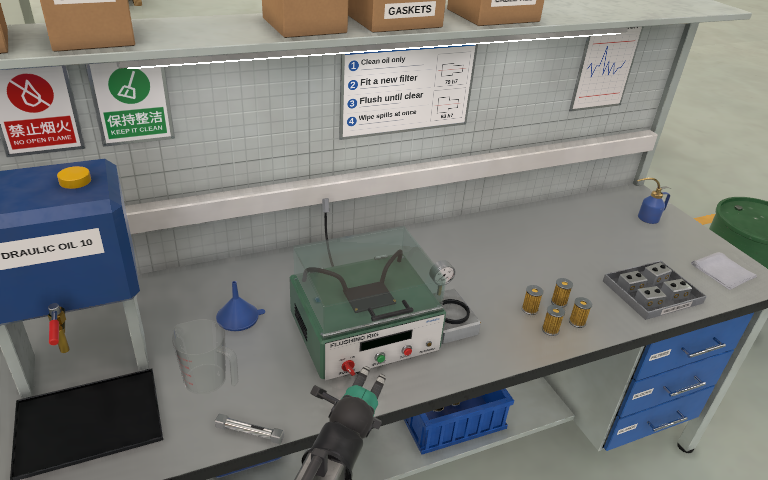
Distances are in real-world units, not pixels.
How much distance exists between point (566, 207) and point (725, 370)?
2.655ft

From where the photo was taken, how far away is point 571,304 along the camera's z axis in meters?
1.851

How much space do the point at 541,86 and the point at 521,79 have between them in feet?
0.302

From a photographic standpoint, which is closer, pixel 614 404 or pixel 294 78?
pixel 294 78

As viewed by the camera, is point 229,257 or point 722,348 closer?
point 229,257

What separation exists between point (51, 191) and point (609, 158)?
1.934m

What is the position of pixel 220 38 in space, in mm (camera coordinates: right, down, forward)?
(-369, -455, 1385)

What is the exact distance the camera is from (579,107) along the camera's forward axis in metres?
2.163

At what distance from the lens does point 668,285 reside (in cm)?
188.3

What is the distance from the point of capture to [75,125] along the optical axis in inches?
60.38

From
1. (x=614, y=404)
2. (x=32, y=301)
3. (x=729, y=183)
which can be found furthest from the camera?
(x=729, y=183)

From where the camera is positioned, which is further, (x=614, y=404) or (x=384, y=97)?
(x=614, y=404)

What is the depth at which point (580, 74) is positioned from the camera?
6.833 ft

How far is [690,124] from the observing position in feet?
17.401

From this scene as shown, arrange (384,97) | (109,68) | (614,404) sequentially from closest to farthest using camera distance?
(109,68) < (384,97) < (614,404)

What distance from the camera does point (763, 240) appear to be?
8.724 ft

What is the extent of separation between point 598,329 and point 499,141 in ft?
2.376

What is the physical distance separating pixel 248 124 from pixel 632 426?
1646 millimetres

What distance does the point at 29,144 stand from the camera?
59.67 inches

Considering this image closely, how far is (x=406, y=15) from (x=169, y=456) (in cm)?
116.0

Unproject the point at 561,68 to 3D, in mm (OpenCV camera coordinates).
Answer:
(591, -571, 2044)

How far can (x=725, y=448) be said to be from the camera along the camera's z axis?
8.179 feet

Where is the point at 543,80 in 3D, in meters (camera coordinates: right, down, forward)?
(0.531, -0.531, 2.042)
